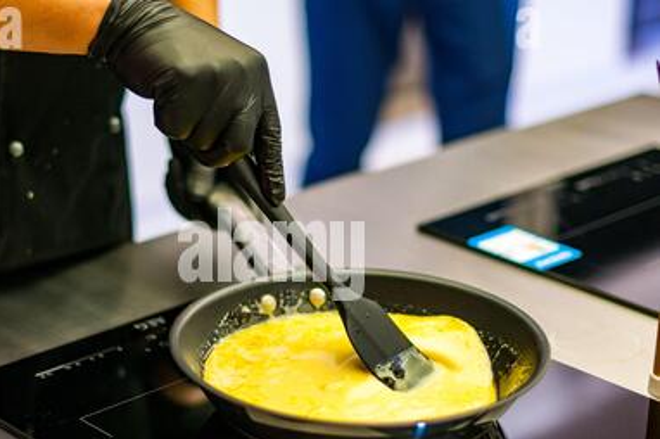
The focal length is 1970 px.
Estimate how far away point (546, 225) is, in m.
1.758
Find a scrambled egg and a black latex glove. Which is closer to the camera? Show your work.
Scrambled egg: at (339, 377), depth ~ 139.9 cm
Black latex glove: at (190, 185), depth ~ 169.1 cm
Comparison: 139.9 < 169.1
Closer: scrambled egg
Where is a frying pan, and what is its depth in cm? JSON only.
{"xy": [394, 296], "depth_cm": 150.0}
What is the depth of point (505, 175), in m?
1.941
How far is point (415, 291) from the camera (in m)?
1.491
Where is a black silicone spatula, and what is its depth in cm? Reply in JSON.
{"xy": [348, 303], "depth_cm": 141.9}
